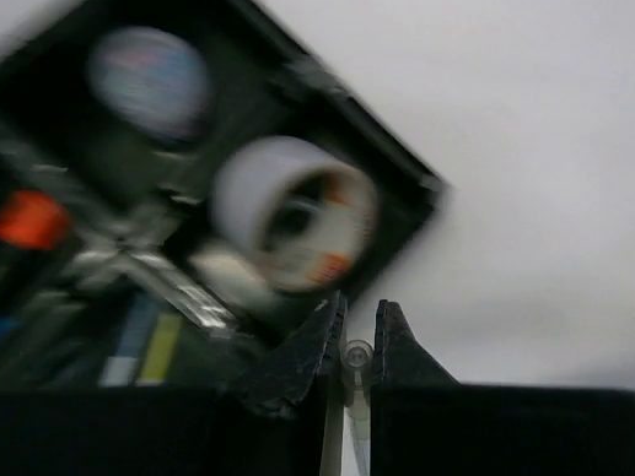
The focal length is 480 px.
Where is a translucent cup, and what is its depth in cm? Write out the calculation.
Position in the image: (150, 80)
Edge pixels: (127, 120), (179, 38)
Apparent span = √((179 - 127)² + (120 - 38)²) = 97 px
True span ≈ 6.0 cm
Distance = focal length · true span / apparent span = 480 · 6.0 / 97 = 29.7 cm
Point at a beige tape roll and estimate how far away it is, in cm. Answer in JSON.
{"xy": [294, 212], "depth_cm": 35.6}
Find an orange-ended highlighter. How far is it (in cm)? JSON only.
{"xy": [26, 218], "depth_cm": 30.0}
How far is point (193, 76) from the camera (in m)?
0.302
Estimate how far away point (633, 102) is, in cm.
44.0
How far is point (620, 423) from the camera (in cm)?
3.3
